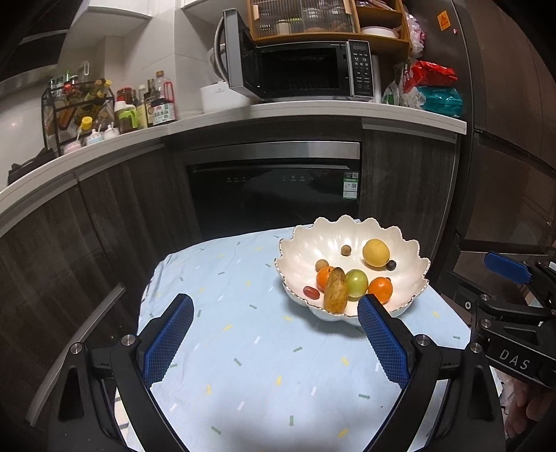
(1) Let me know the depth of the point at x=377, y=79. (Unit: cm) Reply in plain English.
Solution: In camera coordinates, the point at x=377, y=79 has a depth of 70.0 cm.
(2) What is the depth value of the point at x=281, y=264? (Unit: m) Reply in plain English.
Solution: The z-distance from the camera to the point at x=281, y=264 is 0.368 m.
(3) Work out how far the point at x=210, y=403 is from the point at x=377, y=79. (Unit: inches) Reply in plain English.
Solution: As the crow flies, the point at x=210, y=403 to the point at x=377, y=79 is 47.2 in.
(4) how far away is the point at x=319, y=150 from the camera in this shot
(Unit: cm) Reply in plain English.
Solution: The point at x=319, y=150 has a depth from the camera of 56.3 cm.
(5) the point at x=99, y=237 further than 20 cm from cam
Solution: yep
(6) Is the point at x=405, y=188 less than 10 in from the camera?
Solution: nope
